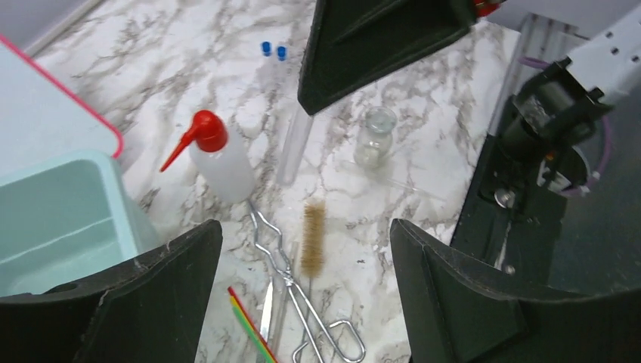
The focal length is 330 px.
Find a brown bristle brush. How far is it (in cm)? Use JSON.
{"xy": [312, 260], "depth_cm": 40.0}
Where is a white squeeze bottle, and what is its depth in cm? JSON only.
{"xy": [217, 150], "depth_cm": 33.9}
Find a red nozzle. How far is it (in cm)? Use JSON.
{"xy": [205, 132], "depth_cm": 31.4}
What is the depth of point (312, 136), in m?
0.483
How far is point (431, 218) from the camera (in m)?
0.434
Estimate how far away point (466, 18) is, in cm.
12.3
